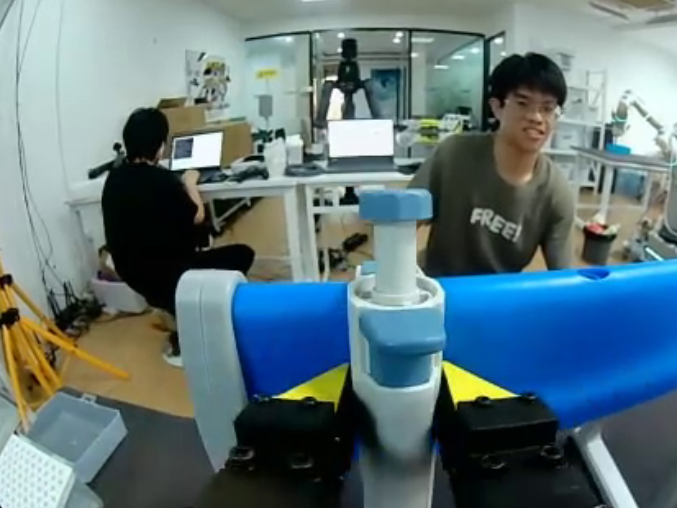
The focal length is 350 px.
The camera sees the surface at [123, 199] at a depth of 1.199 metres.
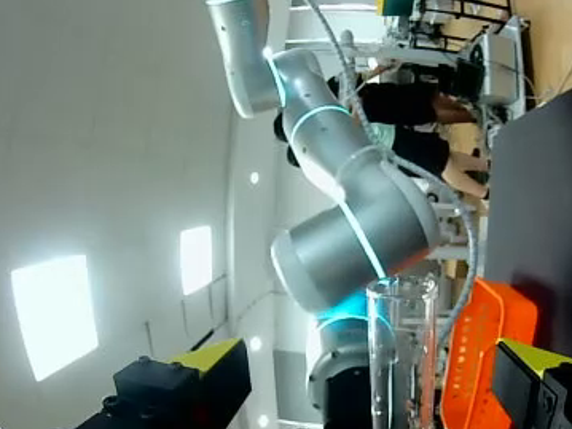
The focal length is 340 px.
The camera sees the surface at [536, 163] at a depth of 0.408 metres.
